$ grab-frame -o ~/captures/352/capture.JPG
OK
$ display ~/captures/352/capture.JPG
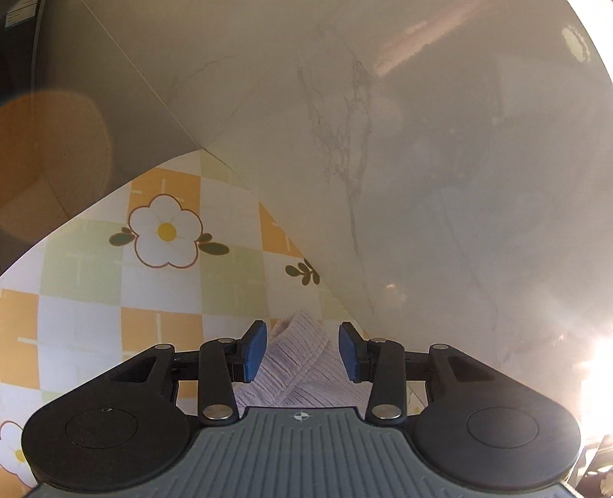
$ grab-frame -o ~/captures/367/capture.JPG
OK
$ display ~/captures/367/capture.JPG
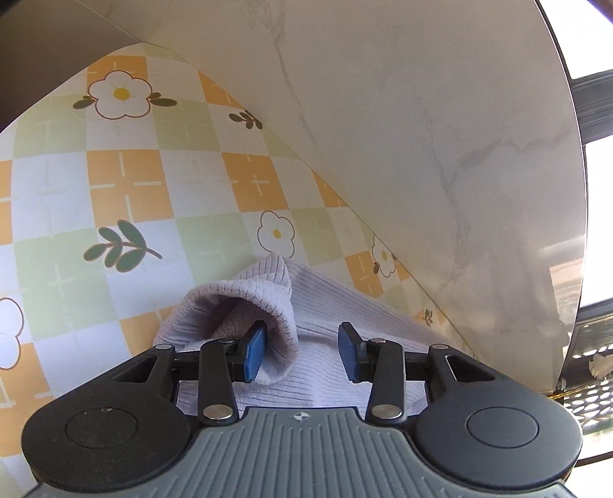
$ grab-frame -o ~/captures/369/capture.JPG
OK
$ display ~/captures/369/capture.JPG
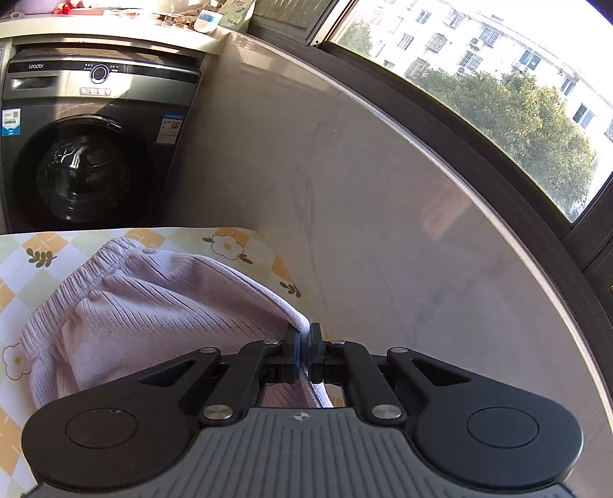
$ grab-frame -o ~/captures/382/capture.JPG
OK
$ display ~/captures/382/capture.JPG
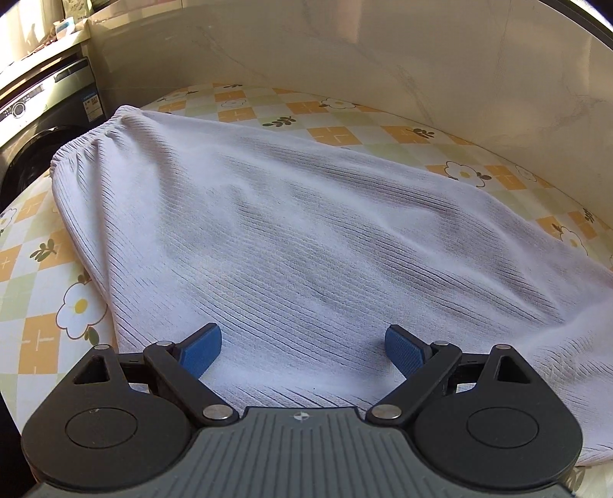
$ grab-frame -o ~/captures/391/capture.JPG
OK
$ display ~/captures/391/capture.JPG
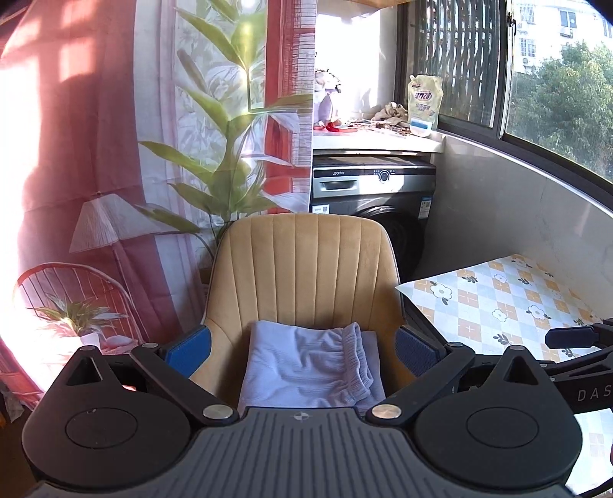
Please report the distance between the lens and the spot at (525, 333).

45.7 centimetres

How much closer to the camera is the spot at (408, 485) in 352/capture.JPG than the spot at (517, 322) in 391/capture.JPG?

44.6 centimetres

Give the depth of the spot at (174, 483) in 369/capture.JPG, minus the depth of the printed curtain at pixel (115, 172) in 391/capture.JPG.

-41.7 centimetres

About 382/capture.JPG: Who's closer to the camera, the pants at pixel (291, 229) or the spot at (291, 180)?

the pants at pixel (291, 229)

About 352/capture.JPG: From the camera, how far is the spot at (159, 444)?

4.4 centimetres

